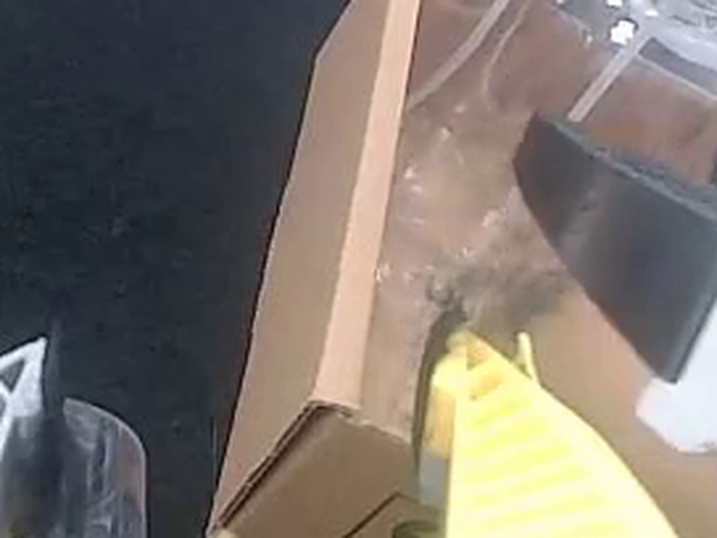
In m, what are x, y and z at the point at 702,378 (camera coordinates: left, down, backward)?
(-0.042, 0.013, -0.160)

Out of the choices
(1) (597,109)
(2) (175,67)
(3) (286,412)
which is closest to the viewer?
(3) (286,412)

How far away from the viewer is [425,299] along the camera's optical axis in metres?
0.284

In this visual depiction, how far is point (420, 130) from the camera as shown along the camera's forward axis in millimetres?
298

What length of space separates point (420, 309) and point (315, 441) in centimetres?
8.9

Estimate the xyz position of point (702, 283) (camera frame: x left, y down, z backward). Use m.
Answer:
(-0.043, 0.001, -0.161)

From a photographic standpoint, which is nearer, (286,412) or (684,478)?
(286,412)

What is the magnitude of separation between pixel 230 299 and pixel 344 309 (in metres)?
0.064

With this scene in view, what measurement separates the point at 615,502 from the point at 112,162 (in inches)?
7.05

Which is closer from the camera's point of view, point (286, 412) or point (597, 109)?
point (286, 412)

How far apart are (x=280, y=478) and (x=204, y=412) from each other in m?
0.039

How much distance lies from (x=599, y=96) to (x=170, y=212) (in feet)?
0.311

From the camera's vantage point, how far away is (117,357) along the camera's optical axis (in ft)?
0.782

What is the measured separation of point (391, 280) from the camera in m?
0.282

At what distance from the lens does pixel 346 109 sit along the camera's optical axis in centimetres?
25.8

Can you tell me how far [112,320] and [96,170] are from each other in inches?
1.56

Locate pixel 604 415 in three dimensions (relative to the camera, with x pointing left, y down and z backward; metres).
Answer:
(-0.056, 0.033, -0.296)

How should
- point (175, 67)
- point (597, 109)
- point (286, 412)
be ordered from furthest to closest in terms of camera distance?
point (175, 67) → point (597, 109) → point (286, 412)

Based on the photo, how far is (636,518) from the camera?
10.9cm

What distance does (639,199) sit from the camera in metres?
0.178

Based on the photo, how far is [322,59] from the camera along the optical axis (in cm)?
31.1

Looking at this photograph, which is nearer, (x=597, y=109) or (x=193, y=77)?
(x=597, y=109)

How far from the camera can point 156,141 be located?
0.277 m
